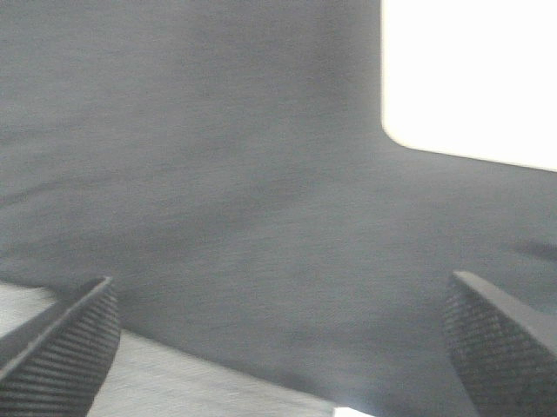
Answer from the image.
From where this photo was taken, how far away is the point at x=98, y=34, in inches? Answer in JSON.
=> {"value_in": 19.2}
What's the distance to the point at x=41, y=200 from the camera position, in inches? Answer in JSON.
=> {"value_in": 14.8}
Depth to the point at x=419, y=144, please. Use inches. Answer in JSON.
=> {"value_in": 16.9}
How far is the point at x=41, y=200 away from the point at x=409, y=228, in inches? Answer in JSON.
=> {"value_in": 12.5}
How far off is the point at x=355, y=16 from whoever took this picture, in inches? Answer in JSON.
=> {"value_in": 20.9}
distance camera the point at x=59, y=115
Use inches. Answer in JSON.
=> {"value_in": 16.7}
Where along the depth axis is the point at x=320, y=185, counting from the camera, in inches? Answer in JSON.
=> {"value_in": 15.7}
